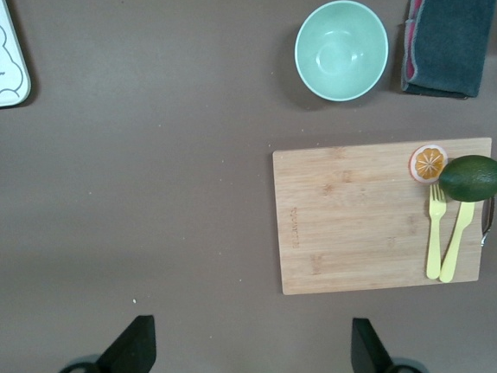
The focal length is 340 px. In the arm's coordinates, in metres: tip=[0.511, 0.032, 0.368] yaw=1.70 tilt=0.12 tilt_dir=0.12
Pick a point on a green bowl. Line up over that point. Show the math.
Green bowl: pixel (340, 54)
Where the gripper would land: (269, 187)
Gap right in the image ≈ 0.101 m
Gap up in the image ≈ 0.191 m
Image right, in the arm's axes = (cos(yaw), sin(yaw)) = (cos(1.70), sin(1.70)) = (-0.129, 0.992)
Image up, in the arm's axes = (-sin(yaw), cos(yaw)) = (-0.992, -0.129)
Move = gap right · image right + gap up · image up = 0.101 · (-0.129, 0.992) + 0.191 · (-0.992, -0.129) = (-0.203, 0.076) m
Goal = tip + move = (0.511, 0.032) + (-0.203, 0.076) = (0.308, 0.108) m
Distance to move = √((-0.203)² + 0.076²) = 0.217 m
Already lined up (within 0.02 m)? 0.217 ≥ 0.02, so no
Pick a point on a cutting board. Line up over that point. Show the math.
Cutting board: pixel (354, 220)
Where the gripper would land: (269, 187)
Gap right in the image ≈ 0.133 m
Gap up in the image ≈ -0.051 m
Image right, in the arm's axes = (cos(yaw), sin(yaw)) = (cos(1.70), sin(1.70)) = (-0.129, 0.992)
Image up, in the arm's axes = (-sin(yaw), cos(yaw)) = (-0.992, -0.129)
Move = gap right · image right + gap up · image up = 0.133 · (-0.129, 0.992) + (-0.051) · (-0.992, -0.129) = (0.033, 0.139) m
Goal = tip + move = (0.511, 0.032) + (0.033, 0.139) = (0.544, 0.171) m
Distance to move = √(0.033² + 0.139²) = 0.143 m
Already lined up (within 0.02 m)? 0.143 ≥ 0.02, so no
